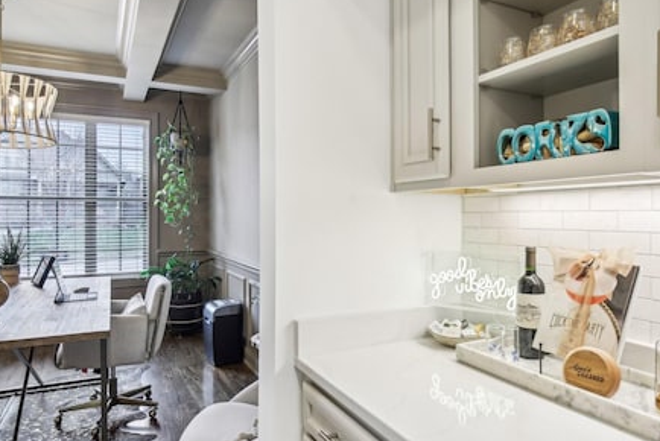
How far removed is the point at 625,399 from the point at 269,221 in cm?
107

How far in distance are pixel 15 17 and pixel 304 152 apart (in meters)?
3.47

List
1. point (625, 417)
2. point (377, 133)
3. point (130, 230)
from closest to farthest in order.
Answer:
point (625, 417)
point (377, 133)
point (130, 230)

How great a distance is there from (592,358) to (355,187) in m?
0.87

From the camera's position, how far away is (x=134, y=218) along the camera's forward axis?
18.5ft

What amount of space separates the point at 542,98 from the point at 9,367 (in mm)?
4644

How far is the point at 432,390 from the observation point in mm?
1231

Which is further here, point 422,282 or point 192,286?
point 192,286

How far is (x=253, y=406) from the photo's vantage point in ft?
6.99

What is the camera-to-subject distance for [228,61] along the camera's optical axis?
15.1 ft

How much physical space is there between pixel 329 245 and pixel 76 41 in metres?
3.83

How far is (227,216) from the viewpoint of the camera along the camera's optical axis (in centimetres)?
493

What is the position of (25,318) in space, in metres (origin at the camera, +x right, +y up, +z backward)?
(-1.75, -0.56, -2.74)

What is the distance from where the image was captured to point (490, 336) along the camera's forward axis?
1589 mm

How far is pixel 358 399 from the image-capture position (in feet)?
3.85

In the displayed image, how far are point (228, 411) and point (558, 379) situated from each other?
142 cm

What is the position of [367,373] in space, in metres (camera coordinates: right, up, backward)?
(0.11, -0.44, -1.36)

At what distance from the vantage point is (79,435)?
2847 millimetres

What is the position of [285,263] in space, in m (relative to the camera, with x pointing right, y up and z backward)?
(-0.14, -0.14, -1.53)

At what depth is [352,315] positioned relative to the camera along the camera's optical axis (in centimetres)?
161

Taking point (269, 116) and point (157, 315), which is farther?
point (157, 315)

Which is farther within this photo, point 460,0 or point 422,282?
point 422,282

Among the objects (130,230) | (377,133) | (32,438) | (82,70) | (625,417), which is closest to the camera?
(625,417)
